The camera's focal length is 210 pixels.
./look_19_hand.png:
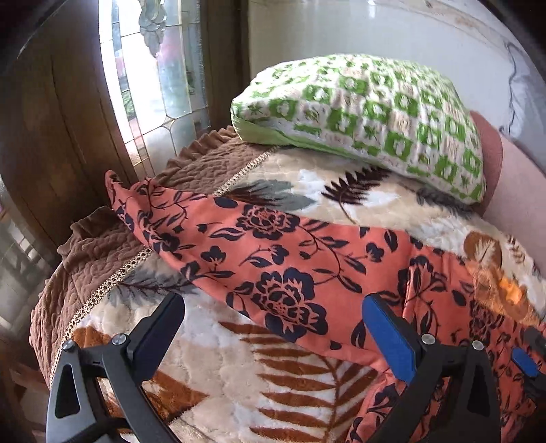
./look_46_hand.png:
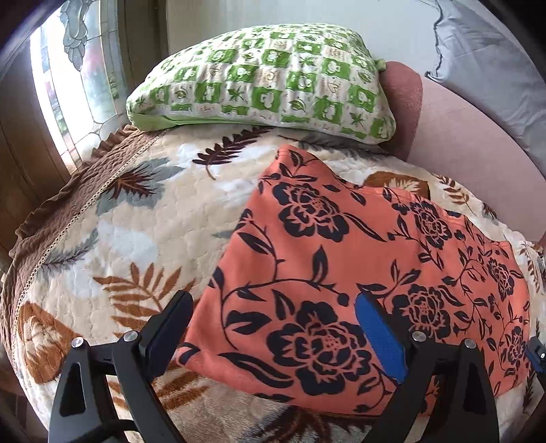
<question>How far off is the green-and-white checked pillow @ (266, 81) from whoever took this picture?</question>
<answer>25.1cm</answer>
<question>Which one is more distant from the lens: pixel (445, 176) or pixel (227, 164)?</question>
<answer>pixel (445, 176)</answer>
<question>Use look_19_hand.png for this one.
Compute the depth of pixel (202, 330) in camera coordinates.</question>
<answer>16.0cm</answer>
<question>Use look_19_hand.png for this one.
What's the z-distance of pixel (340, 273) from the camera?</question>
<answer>18.8cm</answer>
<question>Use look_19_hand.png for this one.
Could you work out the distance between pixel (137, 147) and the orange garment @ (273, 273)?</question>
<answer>64.4cm</answer>
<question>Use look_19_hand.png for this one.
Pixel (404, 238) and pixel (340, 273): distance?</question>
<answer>9.9cm</answer>
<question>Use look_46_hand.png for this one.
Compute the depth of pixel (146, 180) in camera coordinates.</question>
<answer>25.8cm</answer>
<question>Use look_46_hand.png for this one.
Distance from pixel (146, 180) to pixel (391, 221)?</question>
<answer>32.7cm</answer>
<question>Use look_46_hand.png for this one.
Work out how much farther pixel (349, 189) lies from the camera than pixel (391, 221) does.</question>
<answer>3.4cm</answer>
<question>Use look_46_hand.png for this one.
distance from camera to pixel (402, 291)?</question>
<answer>15.8cm</answer>
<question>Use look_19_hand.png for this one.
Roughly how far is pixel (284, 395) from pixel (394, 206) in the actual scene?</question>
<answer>27.7cm</answer>
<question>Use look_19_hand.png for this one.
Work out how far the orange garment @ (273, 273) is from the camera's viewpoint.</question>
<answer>19.4cm</answer>
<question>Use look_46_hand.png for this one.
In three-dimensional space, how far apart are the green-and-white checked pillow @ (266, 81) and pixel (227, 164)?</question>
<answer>14.4cm</answer>
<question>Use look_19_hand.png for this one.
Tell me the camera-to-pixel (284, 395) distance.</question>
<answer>12.5cm</answer>
